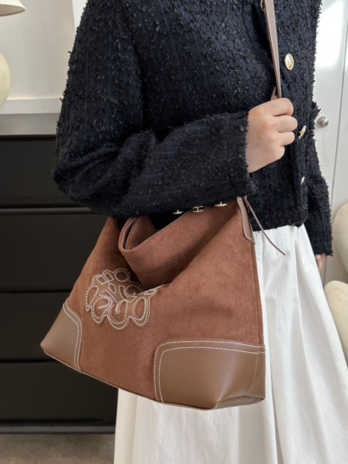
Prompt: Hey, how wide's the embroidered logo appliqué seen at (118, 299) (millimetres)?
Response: 100 mm

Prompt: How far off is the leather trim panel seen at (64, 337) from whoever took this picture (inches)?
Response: 42.4 in

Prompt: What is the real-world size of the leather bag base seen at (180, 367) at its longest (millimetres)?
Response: 321 mm

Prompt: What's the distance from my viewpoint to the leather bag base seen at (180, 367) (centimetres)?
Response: 96.8 cm

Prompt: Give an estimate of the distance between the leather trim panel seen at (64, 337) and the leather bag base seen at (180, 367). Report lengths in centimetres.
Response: 21.5 cm

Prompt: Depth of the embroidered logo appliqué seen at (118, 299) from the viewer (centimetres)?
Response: 103.2 cm

